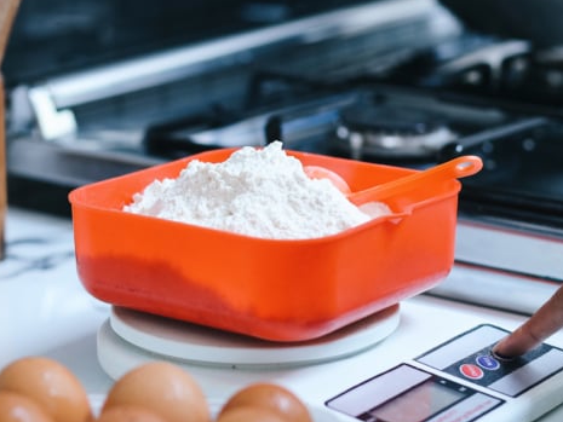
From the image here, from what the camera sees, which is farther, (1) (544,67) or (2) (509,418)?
(1) (544,67)

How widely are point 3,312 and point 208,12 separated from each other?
0.71 metres

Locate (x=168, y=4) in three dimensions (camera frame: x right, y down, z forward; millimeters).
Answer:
(-121, -223, 1623)

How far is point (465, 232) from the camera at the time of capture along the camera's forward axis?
108 centimetres

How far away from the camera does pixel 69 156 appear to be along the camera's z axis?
125 cm

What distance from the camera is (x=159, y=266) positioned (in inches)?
35.3

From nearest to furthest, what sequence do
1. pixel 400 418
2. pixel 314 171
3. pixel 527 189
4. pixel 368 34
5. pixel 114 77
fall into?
pixel 400 418 < pixel 314 171 < pixel 527 189 < pixel 114 77 < pixel 368 34

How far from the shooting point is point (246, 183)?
0.91 m

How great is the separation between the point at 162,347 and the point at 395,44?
0.97 m

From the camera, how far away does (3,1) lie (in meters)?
1.08

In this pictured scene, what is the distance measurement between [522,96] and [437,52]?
0.22 m

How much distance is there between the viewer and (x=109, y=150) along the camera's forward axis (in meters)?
1.28

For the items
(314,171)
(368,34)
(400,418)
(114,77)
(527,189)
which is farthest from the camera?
(368,34)

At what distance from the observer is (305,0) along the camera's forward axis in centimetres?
182

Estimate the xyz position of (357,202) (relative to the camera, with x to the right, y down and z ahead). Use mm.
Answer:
(48, -5, 948)

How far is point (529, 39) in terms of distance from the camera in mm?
1514

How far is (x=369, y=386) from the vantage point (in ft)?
2.85

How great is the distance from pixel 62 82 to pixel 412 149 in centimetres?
34

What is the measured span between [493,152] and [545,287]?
0.97 ft

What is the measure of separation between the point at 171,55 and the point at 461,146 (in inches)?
18.0

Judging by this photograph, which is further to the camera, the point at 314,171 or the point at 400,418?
the point at 314,171

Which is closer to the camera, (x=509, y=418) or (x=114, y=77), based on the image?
(x=509, y=418)

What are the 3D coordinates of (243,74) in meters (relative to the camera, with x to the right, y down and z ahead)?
(-0.04, -0.15, 1.61)
